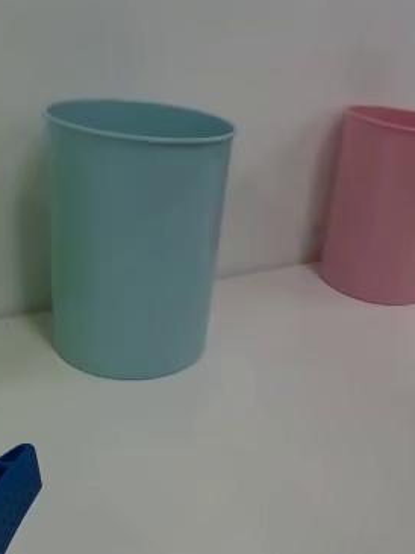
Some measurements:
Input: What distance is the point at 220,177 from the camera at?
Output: 51.5cm
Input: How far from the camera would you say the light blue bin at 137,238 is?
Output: 49.6cm
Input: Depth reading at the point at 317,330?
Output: 67.3cm
